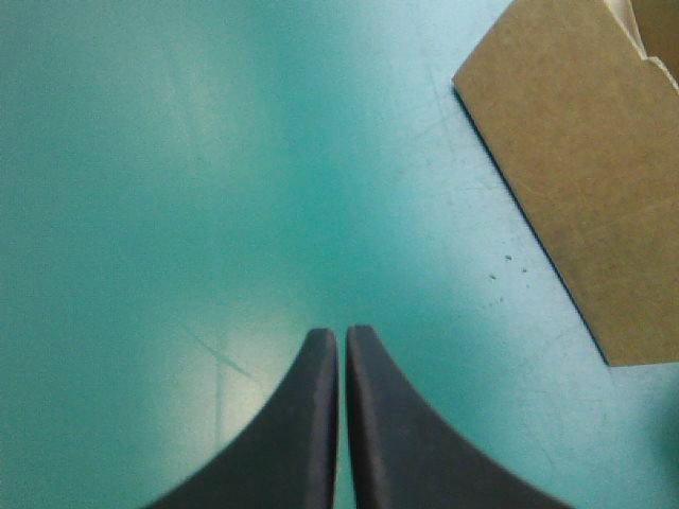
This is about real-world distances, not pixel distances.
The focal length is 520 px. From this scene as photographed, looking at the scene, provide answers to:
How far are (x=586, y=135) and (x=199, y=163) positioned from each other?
22.5 centimetres

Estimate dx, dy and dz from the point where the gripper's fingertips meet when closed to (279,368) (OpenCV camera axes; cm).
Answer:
(-3.5, 5.2, 19.1)

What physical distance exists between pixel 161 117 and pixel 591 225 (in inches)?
10.47

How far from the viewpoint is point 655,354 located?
0.786 feet

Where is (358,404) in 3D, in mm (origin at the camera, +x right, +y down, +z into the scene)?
(4, 30, 88)

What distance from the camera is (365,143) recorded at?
31.6 centimetres

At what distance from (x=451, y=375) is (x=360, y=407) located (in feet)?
0.718

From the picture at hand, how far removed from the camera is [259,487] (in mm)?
62

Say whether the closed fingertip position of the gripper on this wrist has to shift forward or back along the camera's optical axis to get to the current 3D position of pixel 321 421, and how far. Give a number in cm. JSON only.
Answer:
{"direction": "back", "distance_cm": 4.1}

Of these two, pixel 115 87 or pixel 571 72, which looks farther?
pixel 115 87

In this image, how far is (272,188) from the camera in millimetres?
326

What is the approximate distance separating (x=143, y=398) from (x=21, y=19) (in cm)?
28.7

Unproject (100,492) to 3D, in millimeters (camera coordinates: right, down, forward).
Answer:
(-144, 163, 326)

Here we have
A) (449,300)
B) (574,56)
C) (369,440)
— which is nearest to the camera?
(369,440)

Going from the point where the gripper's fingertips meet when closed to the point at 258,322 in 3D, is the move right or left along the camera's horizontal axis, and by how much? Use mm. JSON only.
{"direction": "left", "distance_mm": 48}

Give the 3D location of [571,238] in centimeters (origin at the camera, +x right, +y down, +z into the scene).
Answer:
(11.7, 0.5, 26.2)

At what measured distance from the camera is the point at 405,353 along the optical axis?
0.974ft

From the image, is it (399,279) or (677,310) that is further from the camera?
(399,279)

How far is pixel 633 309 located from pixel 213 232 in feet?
0.765

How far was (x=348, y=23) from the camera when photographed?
1.079ft

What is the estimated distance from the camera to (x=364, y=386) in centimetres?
8.9

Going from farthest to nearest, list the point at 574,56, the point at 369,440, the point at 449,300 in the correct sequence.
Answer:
the point at 449,300
the point at 574,56
the point at 369,440

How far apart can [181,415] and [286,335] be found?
0.081m

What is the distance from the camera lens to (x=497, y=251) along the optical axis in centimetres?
29.2

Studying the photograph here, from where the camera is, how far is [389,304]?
30.2 centimetres

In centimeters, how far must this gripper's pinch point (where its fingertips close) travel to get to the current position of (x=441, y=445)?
5.0
